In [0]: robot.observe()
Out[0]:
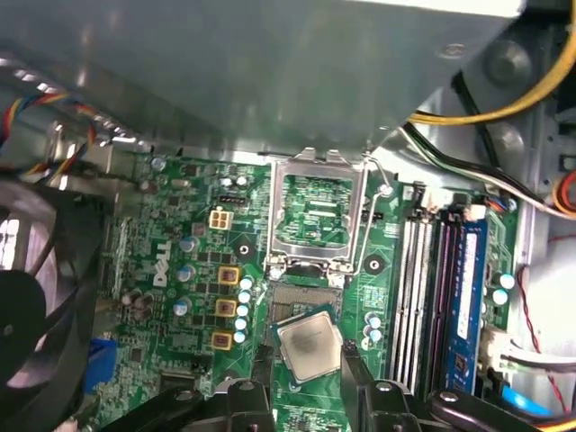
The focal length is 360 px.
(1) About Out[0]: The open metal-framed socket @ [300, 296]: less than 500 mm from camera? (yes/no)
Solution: yes
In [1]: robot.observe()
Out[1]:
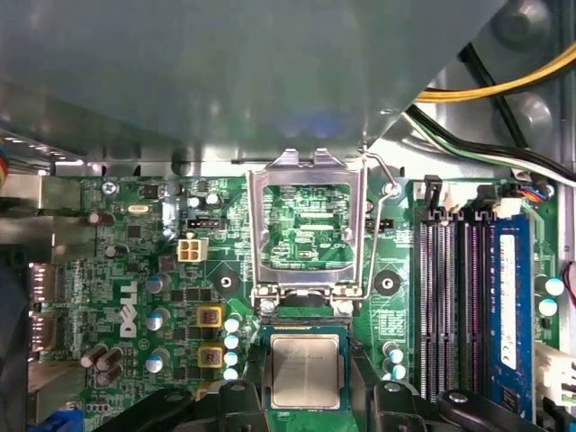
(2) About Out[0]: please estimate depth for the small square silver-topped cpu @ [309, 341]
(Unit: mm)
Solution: 197
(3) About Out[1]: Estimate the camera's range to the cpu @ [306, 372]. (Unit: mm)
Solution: 156
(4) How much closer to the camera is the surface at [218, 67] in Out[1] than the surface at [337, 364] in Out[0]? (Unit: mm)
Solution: 121
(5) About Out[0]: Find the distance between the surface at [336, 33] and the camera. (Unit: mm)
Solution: 78
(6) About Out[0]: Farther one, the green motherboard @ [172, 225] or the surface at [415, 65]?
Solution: green motherboard @ [172, 225]
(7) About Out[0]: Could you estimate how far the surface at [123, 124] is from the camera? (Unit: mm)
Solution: 183
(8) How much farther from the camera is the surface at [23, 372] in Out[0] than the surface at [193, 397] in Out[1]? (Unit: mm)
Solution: 35
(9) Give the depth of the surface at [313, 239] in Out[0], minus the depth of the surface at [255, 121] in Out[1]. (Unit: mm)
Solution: 94
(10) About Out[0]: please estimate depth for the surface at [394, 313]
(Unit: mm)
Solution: 203
